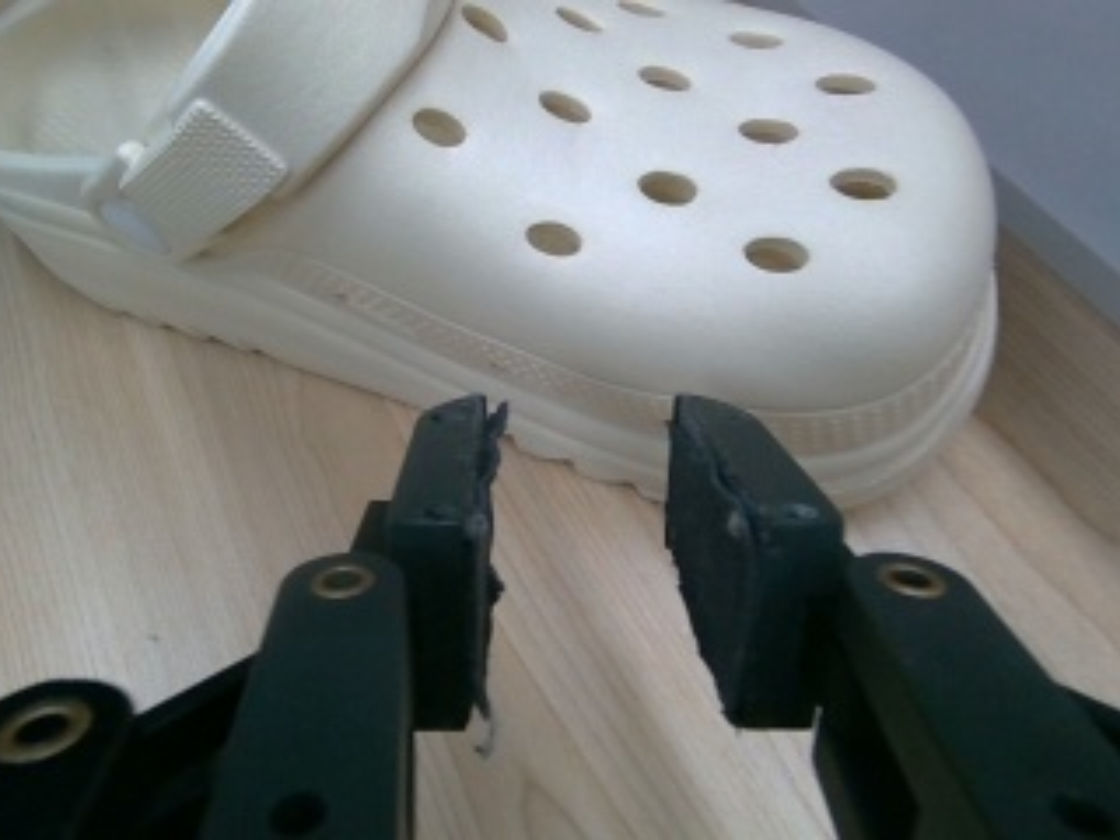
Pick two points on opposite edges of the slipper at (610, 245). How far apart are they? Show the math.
Real span ~ 23.8 cm
Opposite edges: (4, 223), (987, 259)
Span in pixels = sqrt((987 - 4)**2 + (259 - 223)**2) = 984 px
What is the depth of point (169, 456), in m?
0.199
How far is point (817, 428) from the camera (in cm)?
14.4
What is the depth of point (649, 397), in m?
0.149
